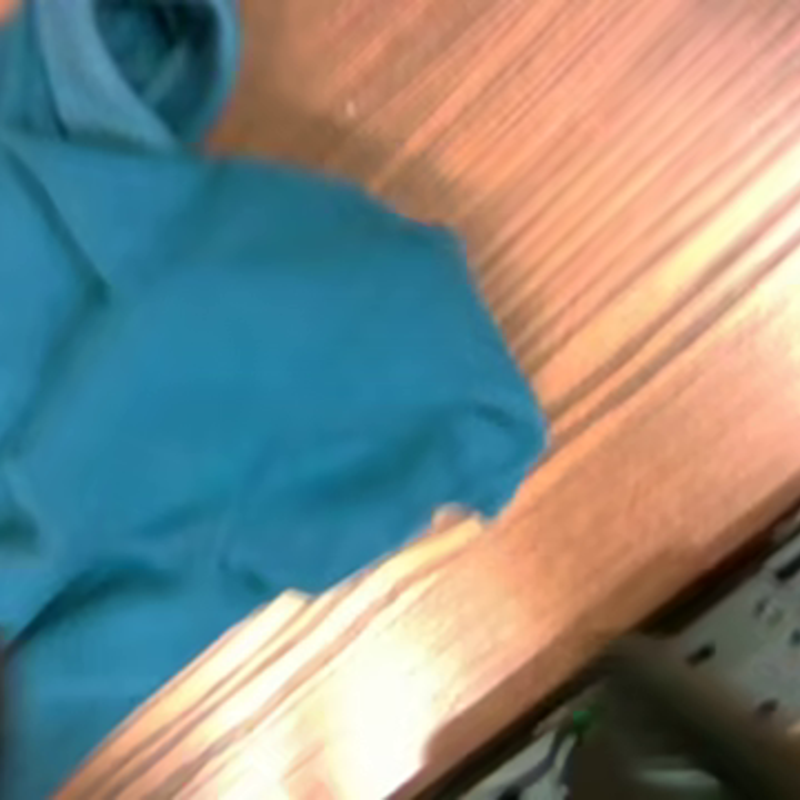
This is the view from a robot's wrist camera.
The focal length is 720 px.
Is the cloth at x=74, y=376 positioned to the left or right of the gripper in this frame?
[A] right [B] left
B
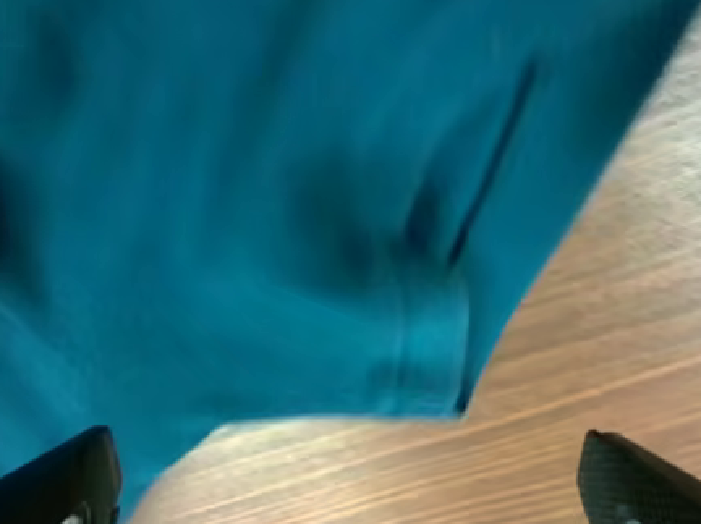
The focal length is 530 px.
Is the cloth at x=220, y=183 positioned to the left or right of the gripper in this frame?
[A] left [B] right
A
